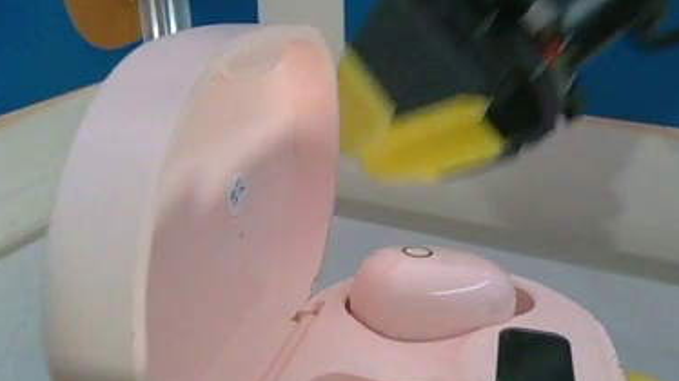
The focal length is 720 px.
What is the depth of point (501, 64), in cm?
26.4
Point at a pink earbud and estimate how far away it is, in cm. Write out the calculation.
Pixel: (416, 294)
Edge pixels: (351, 293), (514, 293)
Span in the image = 514 - 351 = 163 px
Real span ~ 2.2 cm
Distance from the camera = focal length * real span / span in the image = 720 * 2.2 / 163 = 9.7 cm
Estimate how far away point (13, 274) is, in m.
0.655
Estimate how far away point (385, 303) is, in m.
0.092
